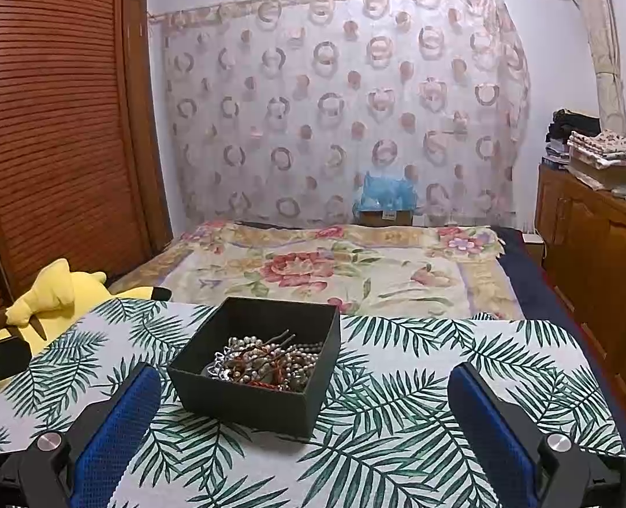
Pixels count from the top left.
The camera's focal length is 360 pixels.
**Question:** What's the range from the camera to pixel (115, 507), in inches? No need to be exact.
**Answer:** 8

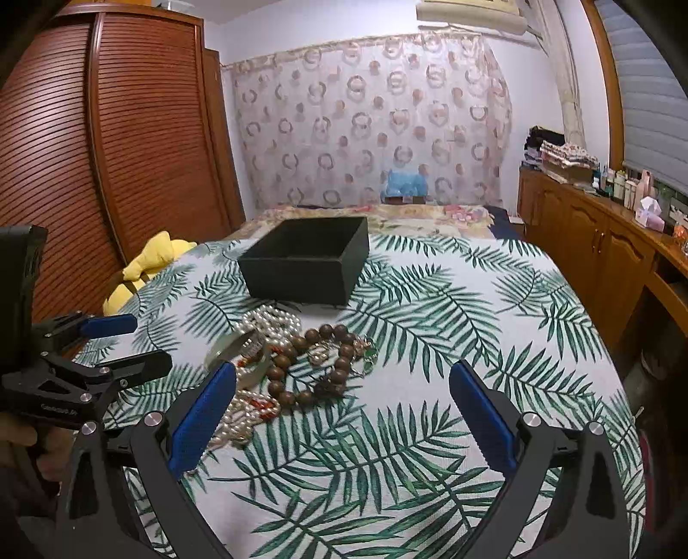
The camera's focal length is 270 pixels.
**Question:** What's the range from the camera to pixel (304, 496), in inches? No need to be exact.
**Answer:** 5

